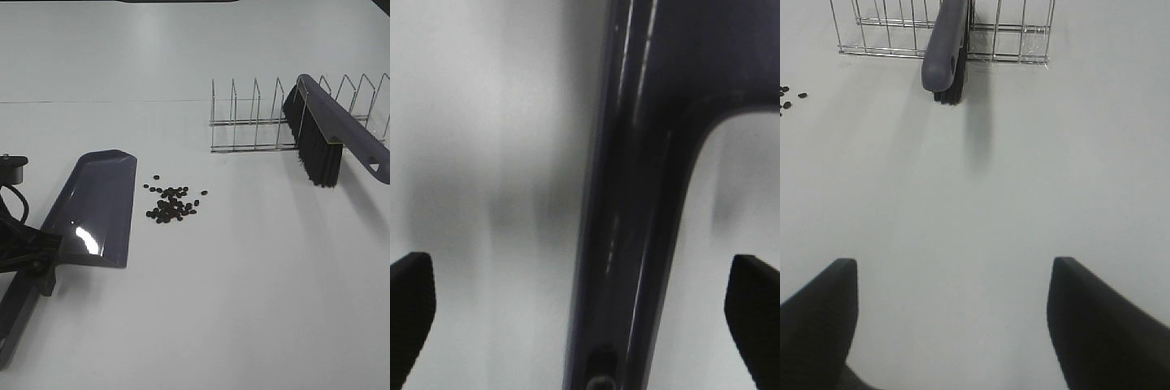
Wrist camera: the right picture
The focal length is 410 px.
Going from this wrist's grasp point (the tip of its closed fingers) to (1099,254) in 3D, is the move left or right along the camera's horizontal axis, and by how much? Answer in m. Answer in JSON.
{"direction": "right", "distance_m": 0.121}

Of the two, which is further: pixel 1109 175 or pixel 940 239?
pixel 1109 175

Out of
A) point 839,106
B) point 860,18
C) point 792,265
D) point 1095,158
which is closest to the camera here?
point 792,265

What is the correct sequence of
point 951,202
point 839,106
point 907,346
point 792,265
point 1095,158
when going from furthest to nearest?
point 839,106 → point 1095,158 → point 951,202 → point 792,265 → point 907,346

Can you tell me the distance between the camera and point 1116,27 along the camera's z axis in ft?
2.052

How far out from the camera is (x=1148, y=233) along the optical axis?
403mm

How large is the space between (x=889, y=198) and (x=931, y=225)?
0.185 ft

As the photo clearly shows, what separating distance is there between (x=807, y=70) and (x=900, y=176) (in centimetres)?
24.2

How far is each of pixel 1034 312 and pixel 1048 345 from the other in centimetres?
2.8

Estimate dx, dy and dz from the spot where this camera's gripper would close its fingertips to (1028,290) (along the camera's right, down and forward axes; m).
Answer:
(0.053, 0.056, 0.242)

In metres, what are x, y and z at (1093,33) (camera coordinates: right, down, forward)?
(0.178, -0.243, 0.616)

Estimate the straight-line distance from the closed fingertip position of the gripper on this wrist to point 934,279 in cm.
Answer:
25.2

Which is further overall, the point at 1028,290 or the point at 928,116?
the point at 928,116

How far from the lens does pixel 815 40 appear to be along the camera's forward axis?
595mm

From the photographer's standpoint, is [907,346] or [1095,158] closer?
[907,346]

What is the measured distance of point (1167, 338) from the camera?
8.0 cm

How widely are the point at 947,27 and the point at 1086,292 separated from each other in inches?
12.92

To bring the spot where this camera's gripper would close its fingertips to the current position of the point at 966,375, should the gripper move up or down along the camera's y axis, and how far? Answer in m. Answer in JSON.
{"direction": "down", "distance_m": 0.112}

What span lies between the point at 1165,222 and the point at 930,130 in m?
0.269

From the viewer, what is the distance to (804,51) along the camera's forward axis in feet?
1.889

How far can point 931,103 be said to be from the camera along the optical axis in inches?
20.19

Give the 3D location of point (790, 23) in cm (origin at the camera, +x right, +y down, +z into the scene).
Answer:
(-28.9, -26.9, 62.0)

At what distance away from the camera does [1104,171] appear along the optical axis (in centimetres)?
44.9

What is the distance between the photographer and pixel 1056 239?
0.395 m

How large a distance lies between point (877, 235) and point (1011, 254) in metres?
0.129

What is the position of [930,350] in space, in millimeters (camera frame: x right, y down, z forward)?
(-36, 124, 331)

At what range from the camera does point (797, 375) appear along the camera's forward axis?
75mm
